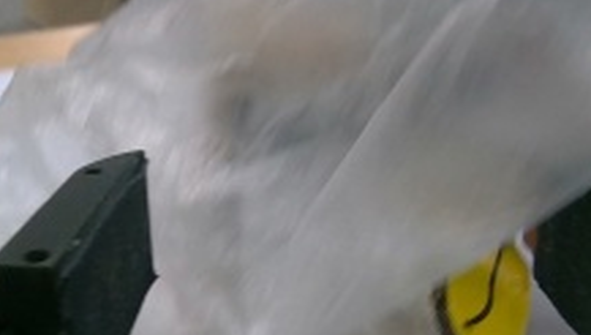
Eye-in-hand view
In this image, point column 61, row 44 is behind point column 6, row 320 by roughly 43.8 cm.
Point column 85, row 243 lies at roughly 7.4 cm from the camera.
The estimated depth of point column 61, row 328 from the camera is 6.8 cm.
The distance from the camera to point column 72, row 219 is 7.8 cm.
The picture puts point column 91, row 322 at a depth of 7.5 cm.
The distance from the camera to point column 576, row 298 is 9.5 cm.
